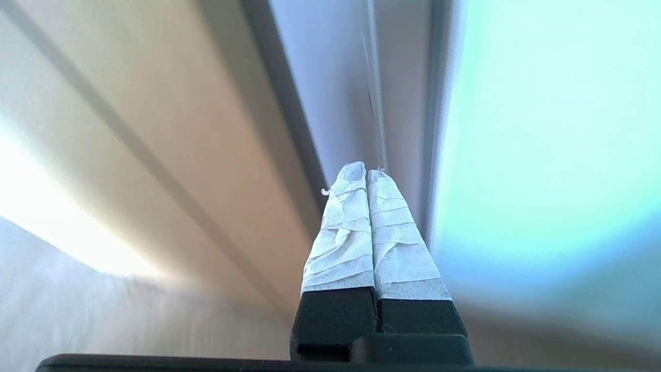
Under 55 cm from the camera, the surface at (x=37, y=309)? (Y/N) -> N
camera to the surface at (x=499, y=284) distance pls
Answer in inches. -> 29.0 in
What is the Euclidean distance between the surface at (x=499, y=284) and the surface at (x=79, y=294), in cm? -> 115.4 cm
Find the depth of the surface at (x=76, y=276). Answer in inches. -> 40.9 in
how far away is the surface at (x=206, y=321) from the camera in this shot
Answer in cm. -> 87.1 cm
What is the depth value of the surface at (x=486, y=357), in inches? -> 28.5 in
